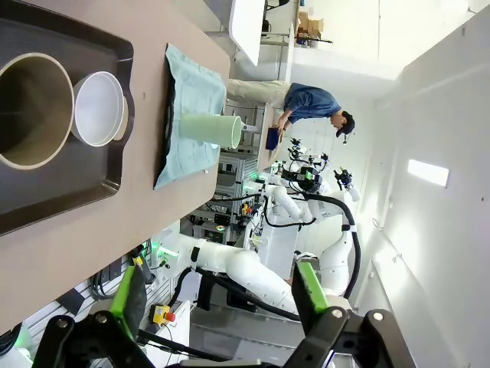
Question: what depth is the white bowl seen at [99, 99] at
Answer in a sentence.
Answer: Seen from the camera, the white bowl seen at [99, 99] lies at a depth of 16 in.

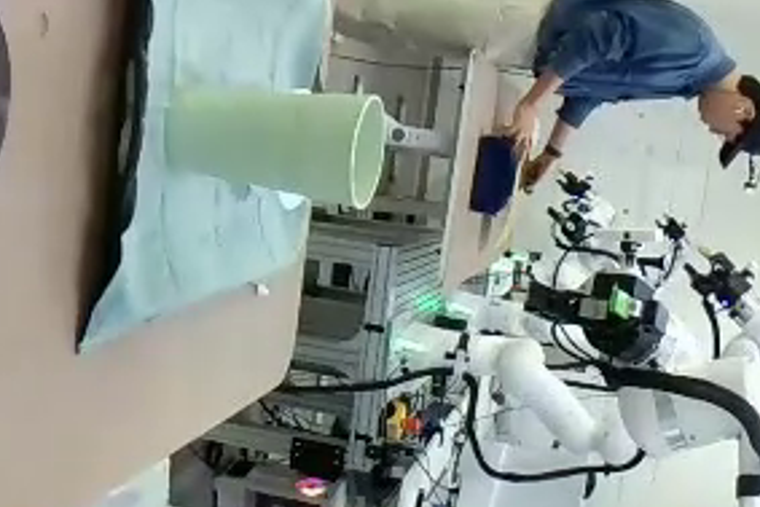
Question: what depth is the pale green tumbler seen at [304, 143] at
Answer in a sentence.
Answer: Seen from the camera, the pale green tumbler seen at [304, 143] lies at a depth of 27 in.

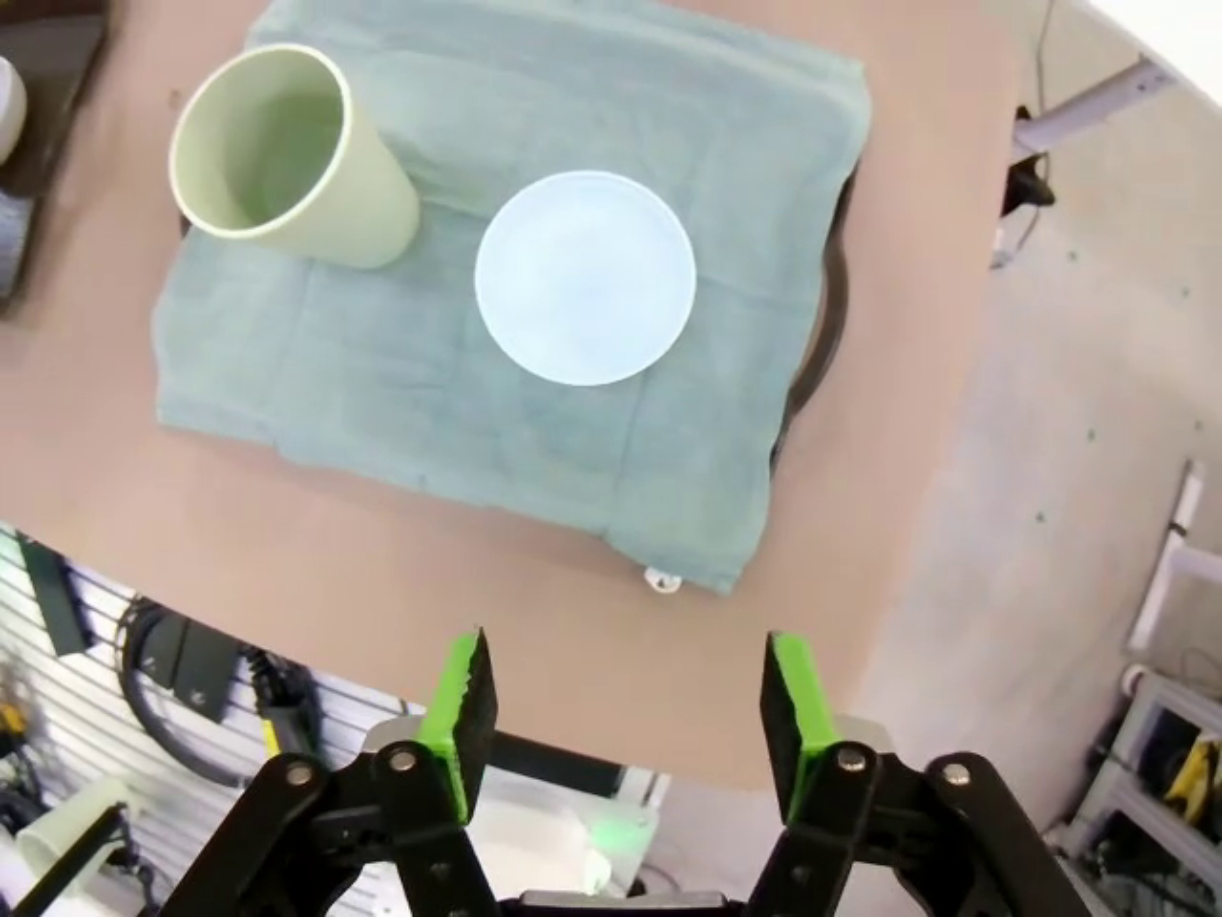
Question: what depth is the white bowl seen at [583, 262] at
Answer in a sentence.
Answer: Seen from the camera, the white bowl seen at [583, 262] lies at a depth of 14 in.

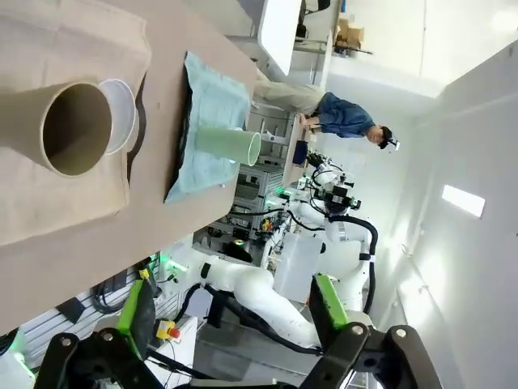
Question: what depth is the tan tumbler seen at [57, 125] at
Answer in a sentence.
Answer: Seen from the camera, the tan tumbler seen at [57, 125] lies at a depth of 11 in.

